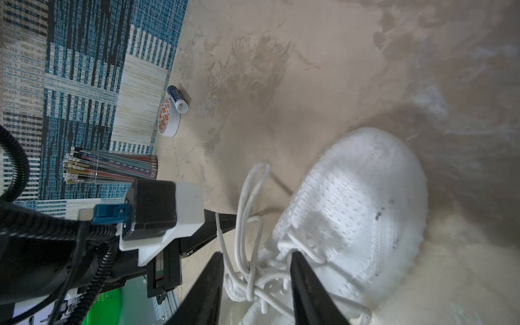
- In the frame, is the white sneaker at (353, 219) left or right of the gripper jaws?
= right
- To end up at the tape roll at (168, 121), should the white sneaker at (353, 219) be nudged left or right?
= left
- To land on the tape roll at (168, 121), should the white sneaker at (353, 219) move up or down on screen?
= up
